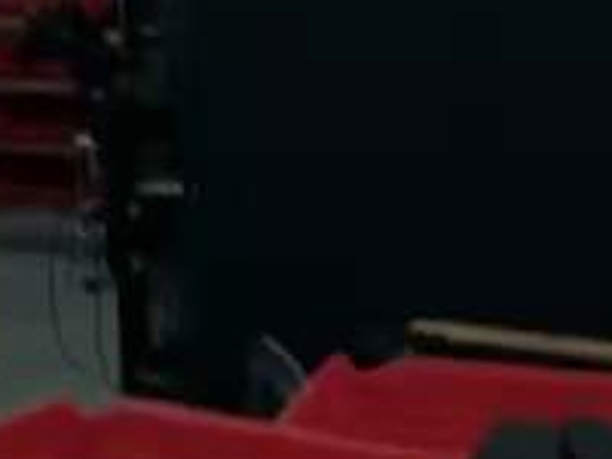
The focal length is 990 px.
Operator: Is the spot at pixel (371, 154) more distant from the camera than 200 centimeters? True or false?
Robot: false
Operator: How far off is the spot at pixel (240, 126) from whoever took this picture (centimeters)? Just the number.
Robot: 164
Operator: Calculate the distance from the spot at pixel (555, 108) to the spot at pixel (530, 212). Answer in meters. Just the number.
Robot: 0.16
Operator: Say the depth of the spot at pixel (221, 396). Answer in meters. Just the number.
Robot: 1.74
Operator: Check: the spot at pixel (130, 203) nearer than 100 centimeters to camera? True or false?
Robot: false
